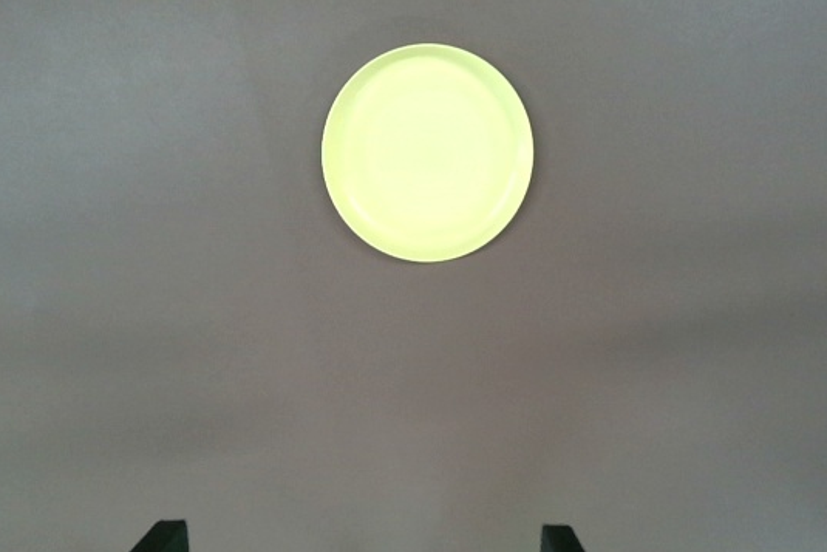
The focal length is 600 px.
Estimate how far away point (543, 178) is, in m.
0.539
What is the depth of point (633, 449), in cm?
62.1
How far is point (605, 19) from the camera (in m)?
0.495
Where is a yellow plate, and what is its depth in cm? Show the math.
Pixel: (428, 141)
Edges: (427, 44), (427, 260)
Size in pixels = 260 - 44 = 216 px
Actual size ≈ 18.6 cm
Distance = focal length * actual size / size in pixels = 600 * 18.6 / 216 = 51.7 cm
